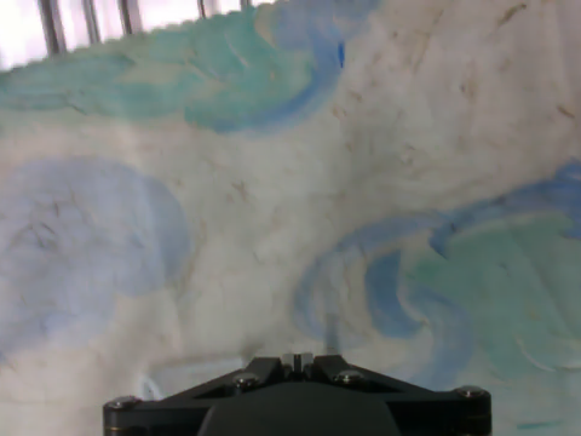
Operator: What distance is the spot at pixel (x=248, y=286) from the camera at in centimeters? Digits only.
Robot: 29.6
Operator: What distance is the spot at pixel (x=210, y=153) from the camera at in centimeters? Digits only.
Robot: 28.8
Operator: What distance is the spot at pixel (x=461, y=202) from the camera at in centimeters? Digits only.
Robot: 29.1
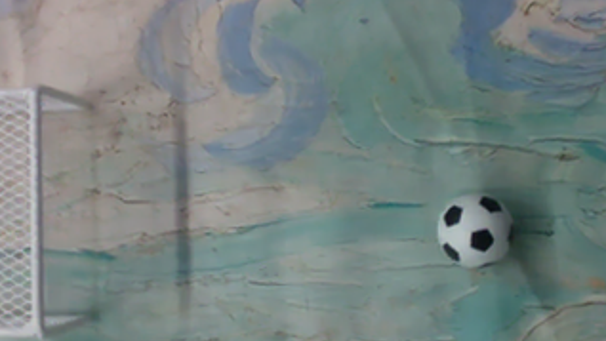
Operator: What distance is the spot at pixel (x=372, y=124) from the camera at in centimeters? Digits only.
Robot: 42.8
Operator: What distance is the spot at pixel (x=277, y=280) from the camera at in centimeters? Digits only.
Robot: 42.9
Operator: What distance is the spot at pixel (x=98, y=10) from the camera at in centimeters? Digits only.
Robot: 44.8
